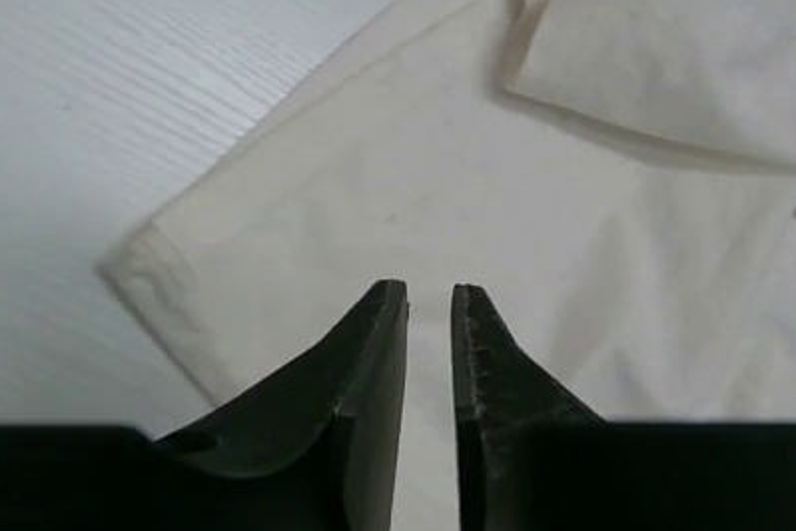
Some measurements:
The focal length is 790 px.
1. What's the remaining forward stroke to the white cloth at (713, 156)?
163 millimeters along the approach axis.
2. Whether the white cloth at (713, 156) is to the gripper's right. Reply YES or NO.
YES
